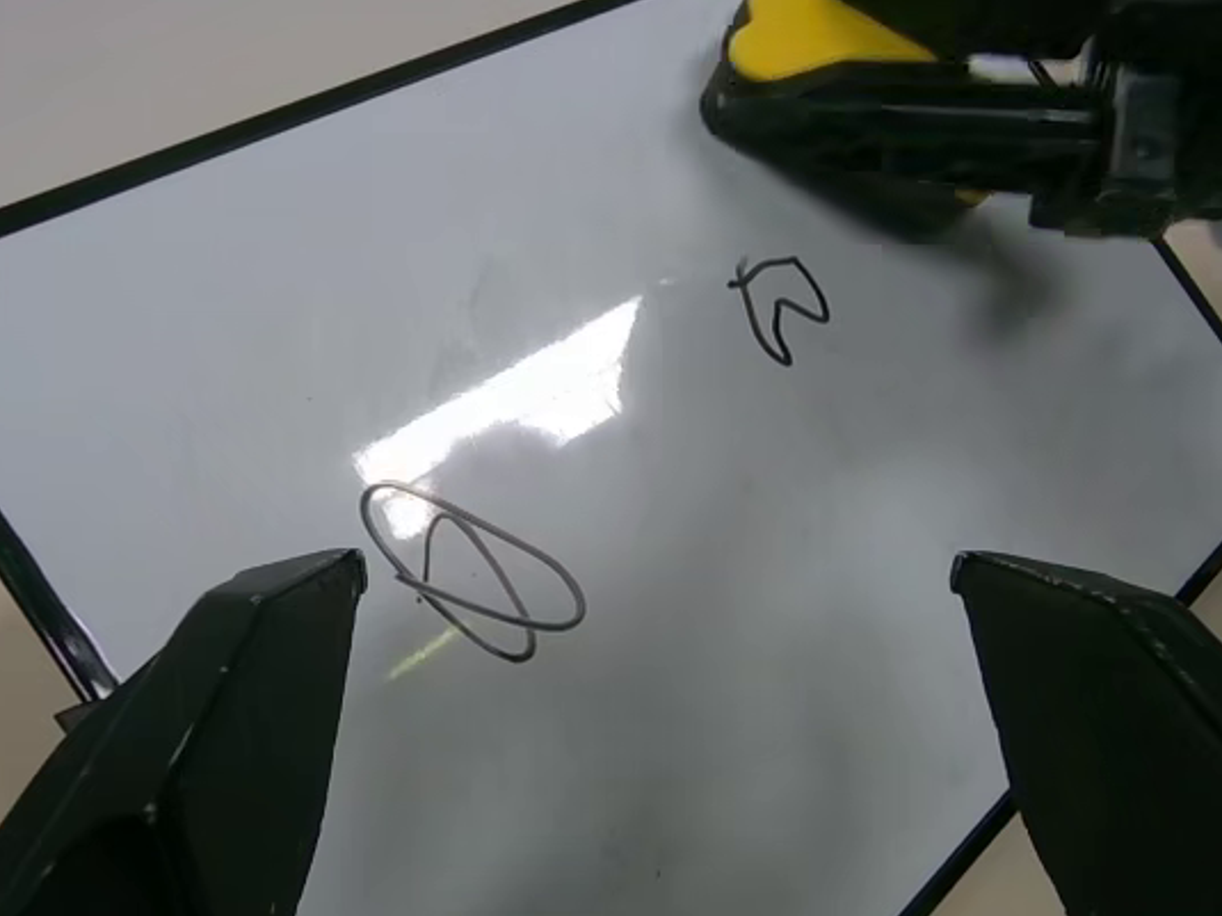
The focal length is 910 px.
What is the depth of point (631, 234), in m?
0.178
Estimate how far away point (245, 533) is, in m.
0.133
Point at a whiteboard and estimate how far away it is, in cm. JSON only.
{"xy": [448, 284], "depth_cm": 15.9}
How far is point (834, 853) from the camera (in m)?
0.156
